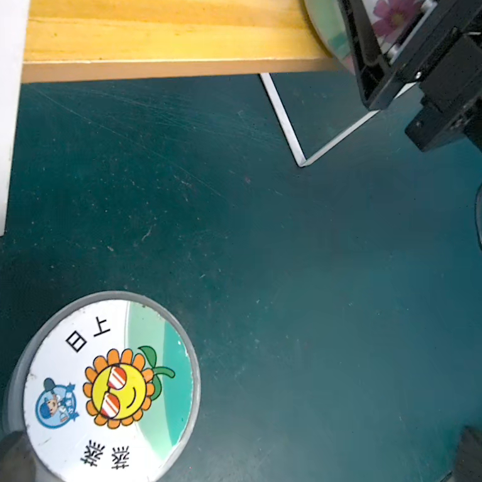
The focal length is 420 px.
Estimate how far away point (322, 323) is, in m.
0.357
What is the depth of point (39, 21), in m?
0.148
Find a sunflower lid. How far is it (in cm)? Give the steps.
Pixel: (104, 384)
Edges: (59, 312), (154, 481)
Span in the image = √((154 − 59)² + (481 − 312)²) = 194 px
Real span ≈ 7.8 cm
Distance from the camera = focal length × real span / span in the image = 420 × 7.8 / 194 = 16.9 cm
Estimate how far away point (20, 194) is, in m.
0.271
